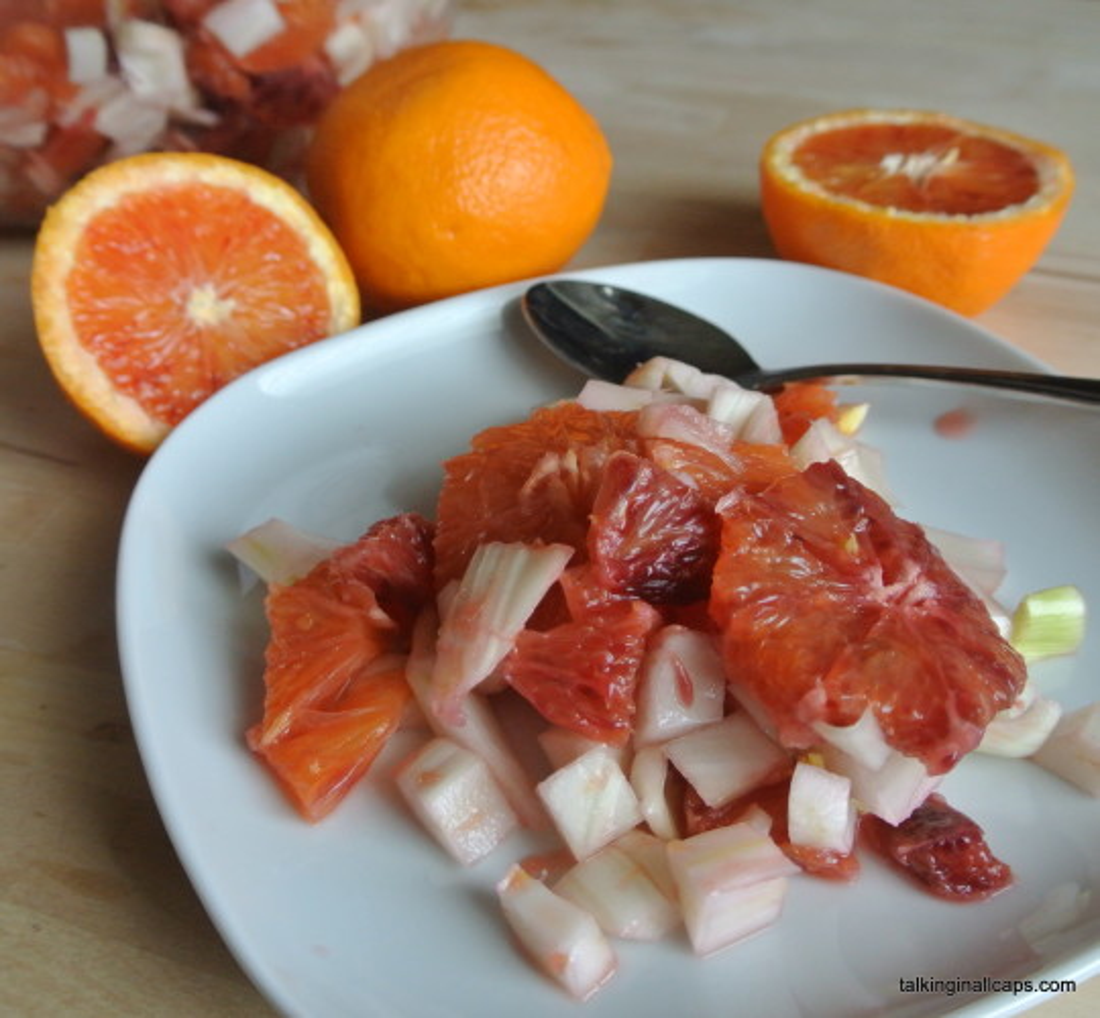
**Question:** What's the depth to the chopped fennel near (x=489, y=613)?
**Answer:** 30.1 cm.

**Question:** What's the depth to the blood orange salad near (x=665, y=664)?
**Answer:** 29.8 cm.

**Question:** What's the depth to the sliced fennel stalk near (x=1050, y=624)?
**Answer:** 32.3 cm.

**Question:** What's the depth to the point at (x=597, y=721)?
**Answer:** 29.4 cm.

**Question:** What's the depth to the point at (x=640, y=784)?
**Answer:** 29.6 cm.

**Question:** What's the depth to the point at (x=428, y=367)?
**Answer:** 39.5 cm.

